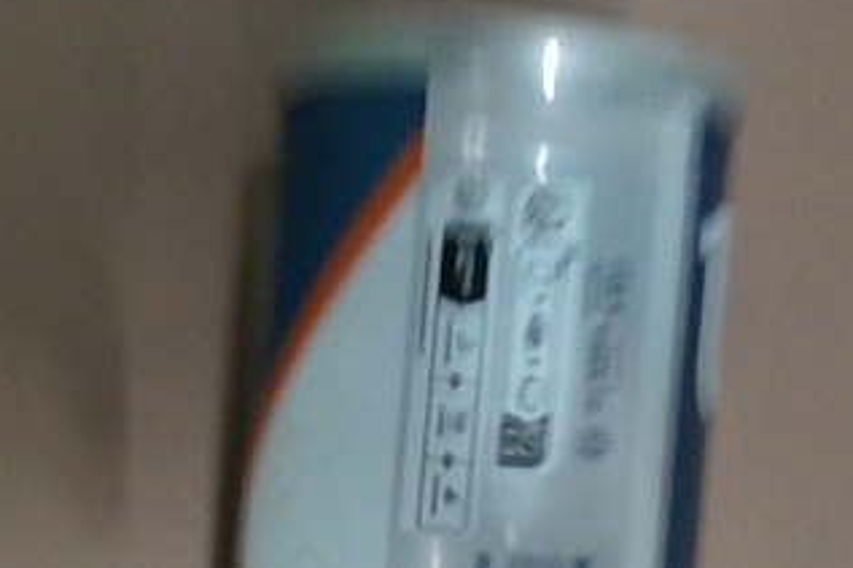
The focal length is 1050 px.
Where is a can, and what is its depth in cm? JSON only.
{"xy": [469, 539], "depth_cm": 13.9}
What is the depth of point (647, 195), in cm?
14.7
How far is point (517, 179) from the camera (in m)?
0.141
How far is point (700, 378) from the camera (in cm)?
15.7
